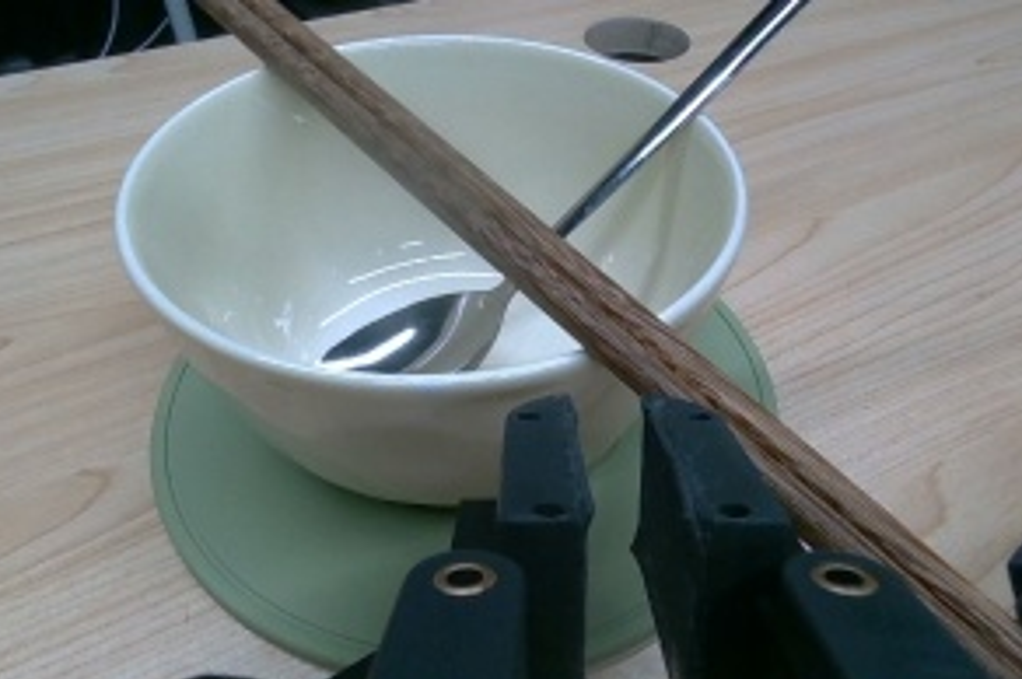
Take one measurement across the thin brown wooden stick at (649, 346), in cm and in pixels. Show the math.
True size ≈ 1.0 cm
Endpoints: (620, 380), (666, 327)
Apparent size = √((666 - 620)² + (380 - 327)²) = 70 px
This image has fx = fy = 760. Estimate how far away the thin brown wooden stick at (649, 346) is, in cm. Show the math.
Depth = focal length · true size / apparent size = 760 · 1.0 / 70 = 10.9 cm
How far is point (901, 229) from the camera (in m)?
0.260
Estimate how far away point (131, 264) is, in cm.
12.8
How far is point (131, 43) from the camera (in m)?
1.590
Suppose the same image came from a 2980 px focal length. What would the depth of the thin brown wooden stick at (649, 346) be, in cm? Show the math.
Depth = focal length · true size / apparent size = 2980 · 1.0 / 70 = 42.6 cm
